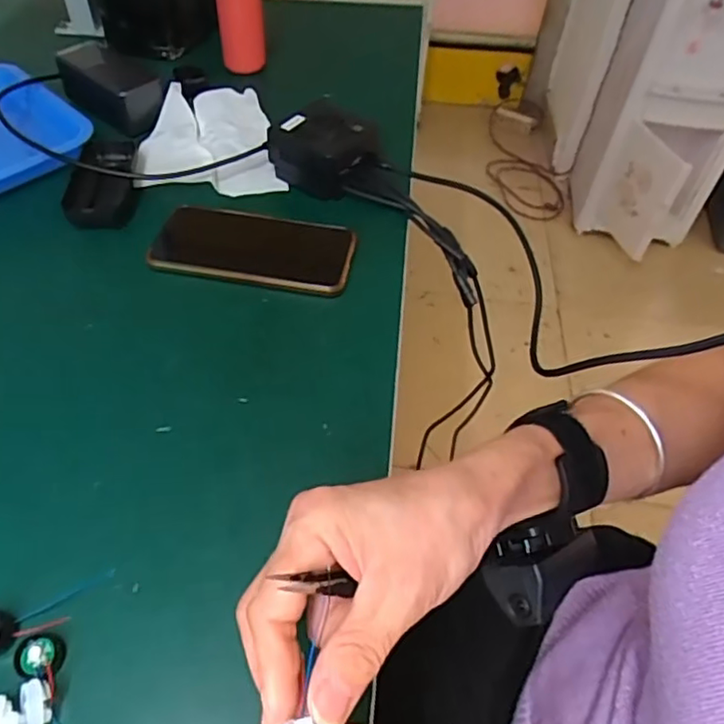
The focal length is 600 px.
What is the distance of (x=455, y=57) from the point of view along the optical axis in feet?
7.55

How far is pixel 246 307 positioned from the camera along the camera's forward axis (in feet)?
1.54

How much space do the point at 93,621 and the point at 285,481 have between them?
0.13 metres

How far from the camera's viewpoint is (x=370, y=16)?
855 millimetres

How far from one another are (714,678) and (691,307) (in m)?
1.72

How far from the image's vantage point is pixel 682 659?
243mm

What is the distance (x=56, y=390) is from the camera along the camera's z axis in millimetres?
414

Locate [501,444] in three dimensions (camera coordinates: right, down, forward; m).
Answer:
(0.064, 0.038, 0.293)

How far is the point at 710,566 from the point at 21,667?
1.018ft

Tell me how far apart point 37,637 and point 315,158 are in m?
0.41

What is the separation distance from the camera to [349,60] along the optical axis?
852 mm

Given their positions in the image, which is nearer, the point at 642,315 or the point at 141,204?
the point at 141,204

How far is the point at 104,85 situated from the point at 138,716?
1.786 feet

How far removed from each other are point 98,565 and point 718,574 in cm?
29.7

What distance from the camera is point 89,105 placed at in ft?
2.01

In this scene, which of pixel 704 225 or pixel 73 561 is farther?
pixel 704 225

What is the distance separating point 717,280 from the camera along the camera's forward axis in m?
1.75

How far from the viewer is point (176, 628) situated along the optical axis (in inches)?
12.74

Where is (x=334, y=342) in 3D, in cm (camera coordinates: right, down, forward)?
(-2.2, -1.5, 44.8)

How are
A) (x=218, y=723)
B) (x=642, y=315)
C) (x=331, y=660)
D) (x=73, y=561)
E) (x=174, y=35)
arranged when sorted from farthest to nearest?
(x=642, y=315) → (x=174, y=35) → (x=73, y=561) → (x=218, y=723) → (x=331, y=660)

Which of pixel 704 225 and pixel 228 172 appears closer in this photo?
pixel 228 172

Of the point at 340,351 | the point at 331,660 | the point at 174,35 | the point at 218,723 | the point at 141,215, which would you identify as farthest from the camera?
the point at 174,35

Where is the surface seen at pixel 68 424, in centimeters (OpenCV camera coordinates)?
(-19.7, 4.2, 39.5)
